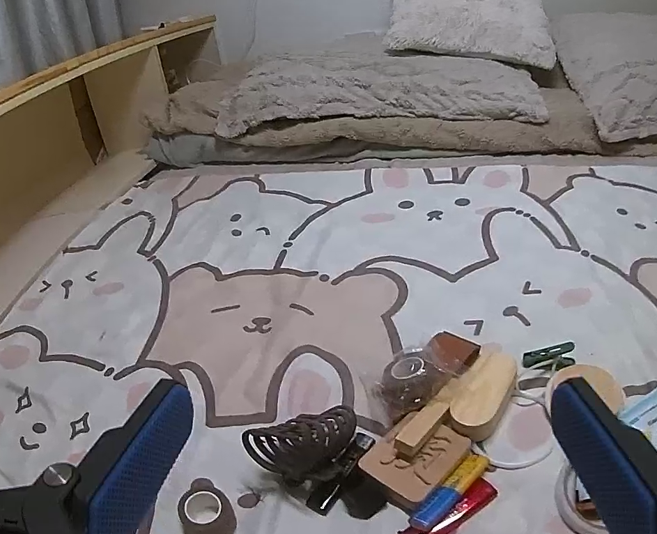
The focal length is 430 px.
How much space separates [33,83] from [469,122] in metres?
0.778

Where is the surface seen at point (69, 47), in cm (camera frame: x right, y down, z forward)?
(-70.0, -56.8, 87.2)

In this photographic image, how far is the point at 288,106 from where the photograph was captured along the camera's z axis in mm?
780

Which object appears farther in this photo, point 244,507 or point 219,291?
point 219,291

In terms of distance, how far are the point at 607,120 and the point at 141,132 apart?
3.447 feet

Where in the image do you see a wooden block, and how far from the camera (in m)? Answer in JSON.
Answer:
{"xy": [418, 462], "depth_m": 0.300}

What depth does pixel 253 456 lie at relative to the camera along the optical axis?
291 millimetres

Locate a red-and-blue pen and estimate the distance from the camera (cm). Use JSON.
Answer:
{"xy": [449, 500], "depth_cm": 26.6}

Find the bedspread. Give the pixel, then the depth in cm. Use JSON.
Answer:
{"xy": [303, 234], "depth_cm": 61.4}

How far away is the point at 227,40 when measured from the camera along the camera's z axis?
1133 mm

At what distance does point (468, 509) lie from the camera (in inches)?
10.40

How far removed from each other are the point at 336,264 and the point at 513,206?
276mm

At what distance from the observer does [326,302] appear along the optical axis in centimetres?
49.4

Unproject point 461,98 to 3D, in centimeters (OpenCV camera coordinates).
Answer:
(25.0, -32.2, 74.7)

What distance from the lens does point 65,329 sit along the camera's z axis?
484 millimetres

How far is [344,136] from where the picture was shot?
0.780m

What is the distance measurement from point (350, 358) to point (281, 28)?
1034 millimetres

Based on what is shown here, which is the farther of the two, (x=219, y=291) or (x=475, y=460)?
(x=219, y=291)

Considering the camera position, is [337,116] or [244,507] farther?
[337,116]

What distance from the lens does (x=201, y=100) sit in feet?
2.825
